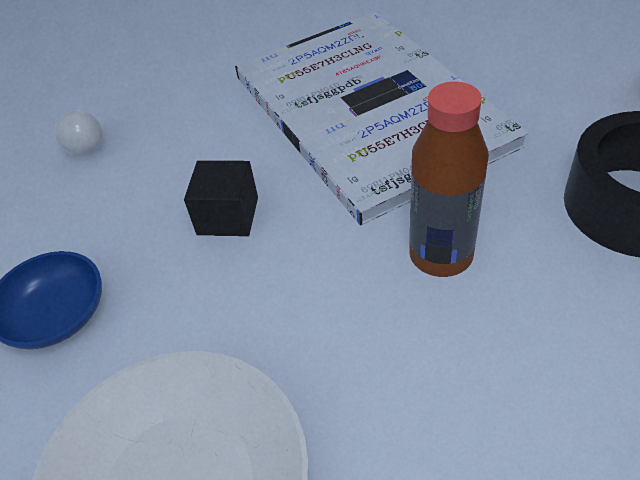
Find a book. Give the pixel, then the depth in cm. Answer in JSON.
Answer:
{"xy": [361, 109], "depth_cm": 56.1}

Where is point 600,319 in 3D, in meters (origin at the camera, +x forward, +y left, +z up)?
(0.419, -0.184, -0.052)

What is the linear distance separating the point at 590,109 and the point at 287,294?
317 millimetres

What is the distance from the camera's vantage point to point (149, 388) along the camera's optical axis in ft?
1.31

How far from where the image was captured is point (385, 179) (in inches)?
19.73

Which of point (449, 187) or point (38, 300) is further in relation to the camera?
point (38, 300)

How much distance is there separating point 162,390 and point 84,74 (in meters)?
0.40

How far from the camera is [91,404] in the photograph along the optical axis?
0.39 metres

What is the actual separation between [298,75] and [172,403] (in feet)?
1.10

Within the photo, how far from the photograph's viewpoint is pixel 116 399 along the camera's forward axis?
0.39m

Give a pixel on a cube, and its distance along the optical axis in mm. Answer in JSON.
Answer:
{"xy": [222, 198], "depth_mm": 464}

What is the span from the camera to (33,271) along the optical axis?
0.47m

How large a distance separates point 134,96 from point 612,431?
50.5 centimetres

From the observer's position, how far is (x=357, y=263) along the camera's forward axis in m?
0.47

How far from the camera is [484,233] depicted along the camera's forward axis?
0.48 metres

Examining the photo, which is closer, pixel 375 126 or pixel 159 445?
pixel 159 445

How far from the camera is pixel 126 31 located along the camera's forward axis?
28.00 inches

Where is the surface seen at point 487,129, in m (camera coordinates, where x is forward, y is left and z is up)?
(0.529, -0.139, 0.092)
